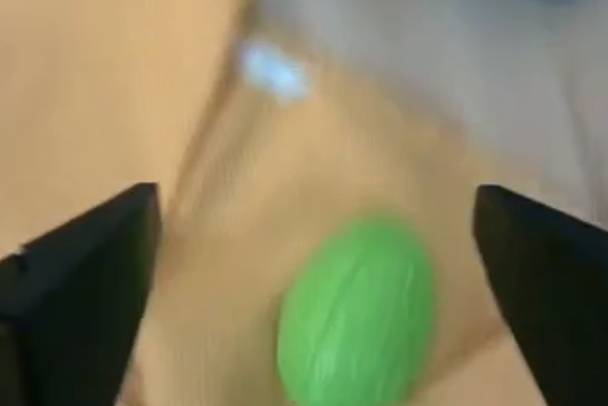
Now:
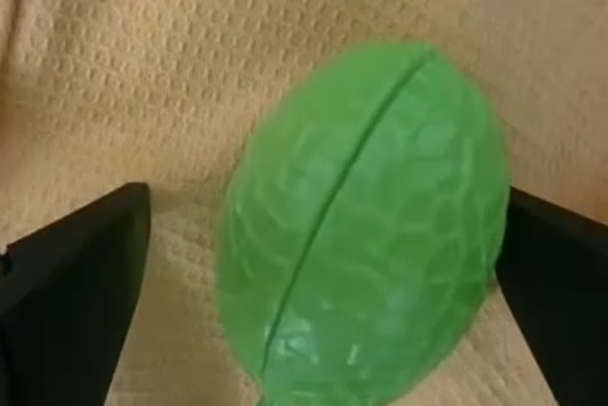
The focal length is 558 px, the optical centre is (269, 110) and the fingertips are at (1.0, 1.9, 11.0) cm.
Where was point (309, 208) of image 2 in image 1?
[332, 295]
